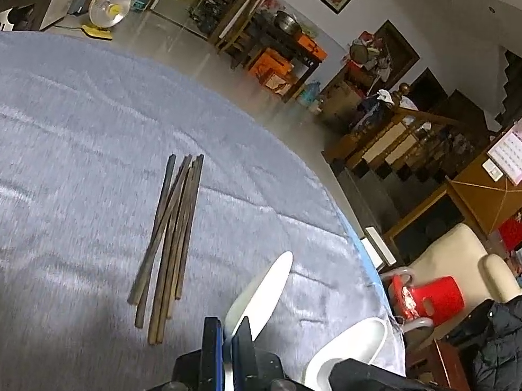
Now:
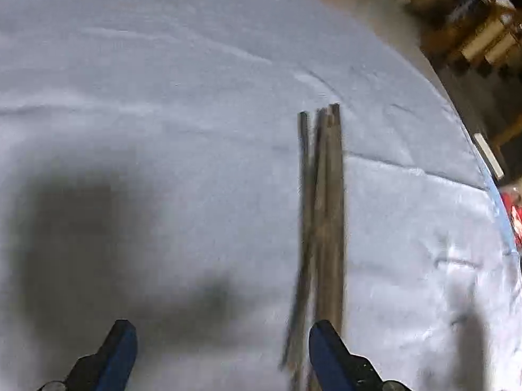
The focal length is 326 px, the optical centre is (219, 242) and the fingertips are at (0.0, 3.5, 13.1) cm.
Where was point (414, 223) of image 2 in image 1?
[259, 241]
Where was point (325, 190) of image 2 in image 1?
[179, 202]
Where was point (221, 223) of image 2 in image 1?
[95, 203]
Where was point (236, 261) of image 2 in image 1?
[101, 226]
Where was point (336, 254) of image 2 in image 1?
[181, 241]
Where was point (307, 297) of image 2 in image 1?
[153, 261]
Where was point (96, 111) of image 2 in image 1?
[29, 125]
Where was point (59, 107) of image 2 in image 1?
[6, 116]
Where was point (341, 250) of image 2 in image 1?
[186, 240]
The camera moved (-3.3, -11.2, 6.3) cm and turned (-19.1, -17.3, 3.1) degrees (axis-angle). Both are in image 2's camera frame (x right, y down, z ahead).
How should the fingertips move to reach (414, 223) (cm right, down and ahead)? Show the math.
Match in image 1: (259, 241)
Lens distortion: noticeable, but triangulation still works here
Without the rotation = (259, 241) rotated by (19.1, 17.3, -3.1) degrees = (370, 116)
Parallax in y = 116 - 223 = -107 px
Pixels from centre = 116 - 242 = -126 px
Depth = (focal length * move down - pixels from centre * move ahead) / parallax = (326 * (-11.2) - (-126) * 6.3) / (-107) = (-3651.2 - (-793.8)) / (-107) = -2857.4 / (-107) = 26.7 cm
Right of the camera ~ 18.4 cm
Down from the camera ~ -1.8 cm
From the fingertips = (right, down, depth) - fingertips = (18.4, -1.8, 26.7) - (0.0, 3.5, 13.1) = (18.4, -5.3, 13.6) cm
Between the fingers? no
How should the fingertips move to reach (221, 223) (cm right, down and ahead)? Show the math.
Match in image 1: (95, 203)
Lens distortion: small
Without the rotation = (95, 203) rotated by (19.1, 17.3, -3.1) degrees = (188, 95)
Parallax in y = 95 - 223 = -128 px
Pixels from centre = 95 - 242 = -147 px
Depth = (focal length * move down - pixels from centre * move ahead) / parallax = (326 * (-11.2) - (-147) * 6.3) / (-128) = (-3651.2 - (-926.1)) / (-128) = -2725.1 / (-128) = 21.3 cm
Right of the camera = (x - centre x) * depth / focal length = (221 - 219) * 21.3 / 326 = 0.1 cm
Down from the camera = (y - centre y) * depth / focal length = (223 - 242) * 21.3 / 326 = -1.2 cm
From the fingertips = (right, down, depth) - fingertips = (0.1, -1.2, 21.3) - (0.0, 3.5, 13.1) = (0.1, -4.7, 8.2) cm
Between the fingers? no
